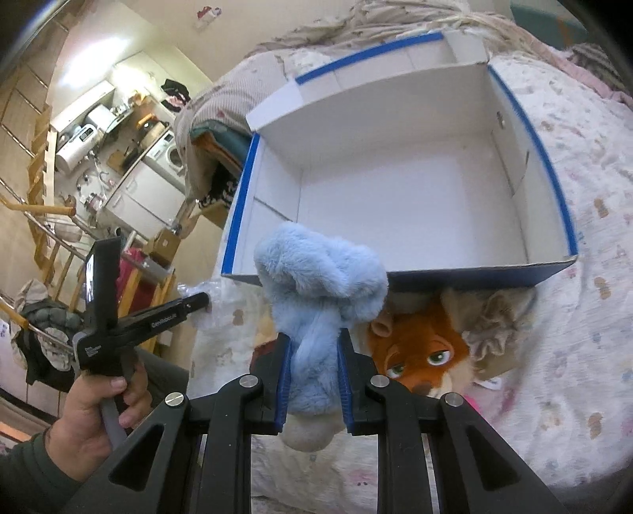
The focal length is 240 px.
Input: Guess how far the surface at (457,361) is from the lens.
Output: 16.9 cm
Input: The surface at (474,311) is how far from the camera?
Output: 21.0 cm
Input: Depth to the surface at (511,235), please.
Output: 20.9 cm
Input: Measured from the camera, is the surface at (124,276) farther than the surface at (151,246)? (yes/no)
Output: No
